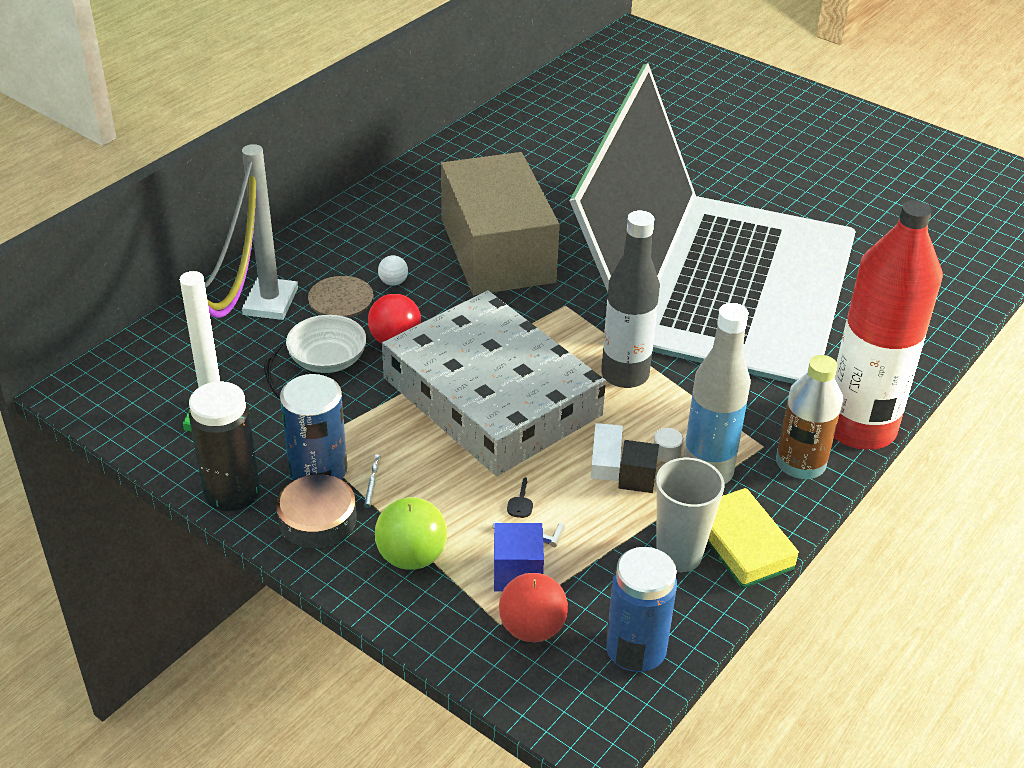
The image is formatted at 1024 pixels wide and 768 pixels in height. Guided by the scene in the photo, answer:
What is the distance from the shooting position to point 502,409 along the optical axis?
1565mm

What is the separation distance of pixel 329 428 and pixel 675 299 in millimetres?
541

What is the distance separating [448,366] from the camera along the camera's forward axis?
5.311 ft

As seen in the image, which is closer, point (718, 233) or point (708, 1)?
point (718, 233)

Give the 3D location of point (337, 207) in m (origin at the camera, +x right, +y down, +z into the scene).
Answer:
(-0.249, -0.252, 1.962)

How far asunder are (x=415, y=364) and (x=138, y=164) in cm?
184.2

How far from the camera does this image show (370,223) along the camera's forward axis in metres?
1.935

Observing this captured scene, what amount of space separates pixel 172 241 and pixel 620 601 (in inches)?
31.45

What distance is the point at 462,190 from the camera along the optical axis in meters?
1.829

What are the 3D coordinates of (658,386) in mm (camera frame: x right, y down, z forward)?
(180, 3, 1687)

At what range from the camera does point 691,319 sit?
177.1 centimetres

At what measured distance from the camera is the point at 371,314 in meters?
1.704

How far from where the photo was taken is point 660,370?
171.3 centimetres

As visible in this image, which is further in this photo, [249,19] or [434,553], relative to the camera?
[249,19]

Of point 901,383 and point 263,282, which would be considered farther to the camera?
point 263,282

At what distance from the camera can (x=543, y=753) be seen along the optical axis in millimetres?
1298

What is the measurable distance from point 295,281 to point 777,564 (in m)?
0.743
